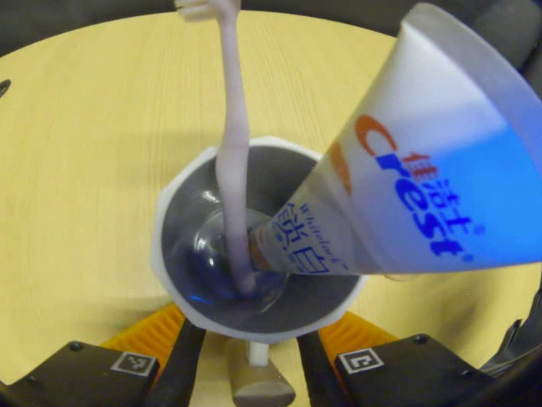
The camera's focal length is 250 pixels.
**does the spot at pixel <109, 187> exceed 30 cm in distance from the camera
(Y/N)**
N

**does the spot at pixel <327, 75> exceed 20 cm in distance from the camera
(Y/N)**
Y

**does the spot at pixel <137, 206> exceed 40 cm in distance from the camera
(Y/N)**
N

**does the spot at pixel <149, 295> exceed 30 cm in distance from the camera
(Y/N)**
N

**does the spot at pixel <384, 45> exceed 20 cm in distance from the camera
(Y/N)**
Y

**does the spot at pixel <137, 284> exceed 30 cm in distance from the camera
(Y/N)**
N

